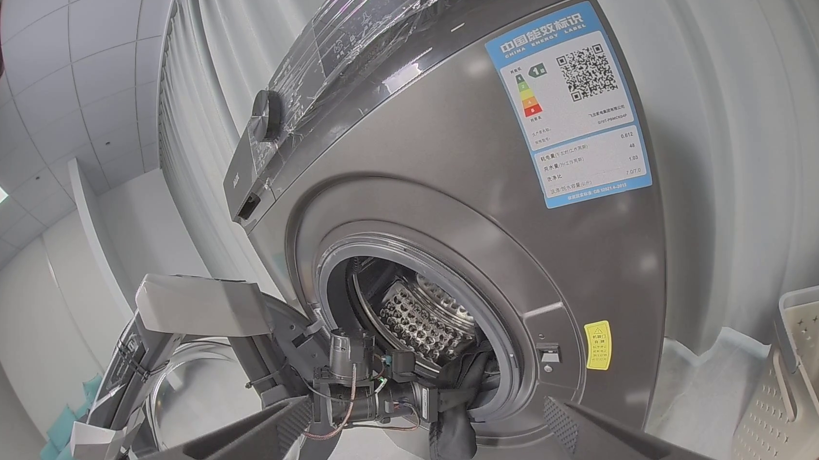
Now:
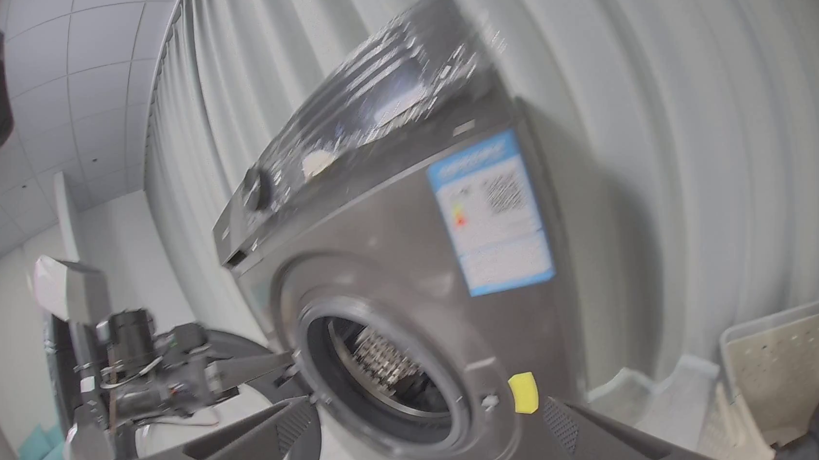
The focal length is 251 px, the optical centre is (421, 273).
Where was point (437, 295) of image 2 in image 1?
[495, 217]
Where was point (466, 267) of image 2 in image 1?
[539, 170]
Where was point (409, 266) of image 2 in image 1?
[459, 178]
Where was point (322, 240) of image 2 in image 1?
[346, 161]
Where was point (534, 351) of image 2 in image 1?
[618, 287]
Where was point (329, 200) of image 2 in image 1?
[354, 108]
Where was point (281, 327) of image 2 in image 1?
[299, 279]
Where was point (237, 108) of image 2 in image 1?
[247, 68]
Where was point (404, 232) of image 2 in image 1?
[454, 132]
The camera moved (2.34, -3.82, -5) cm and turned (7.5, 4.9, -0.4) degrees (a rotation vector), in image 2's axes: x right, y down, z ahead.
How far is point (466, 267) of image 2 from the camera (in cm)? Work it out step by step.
Same point in image 1: (539, 170)
Lens distortion: too large to triangulate
Estimated depth ≈ 20.7 cm
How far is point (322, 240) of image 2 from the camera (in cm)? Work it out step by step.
Same point in image 1: (346, 161)
Lens distortion: too large to triangulate
Estimated depth ≈ 27.2 cm
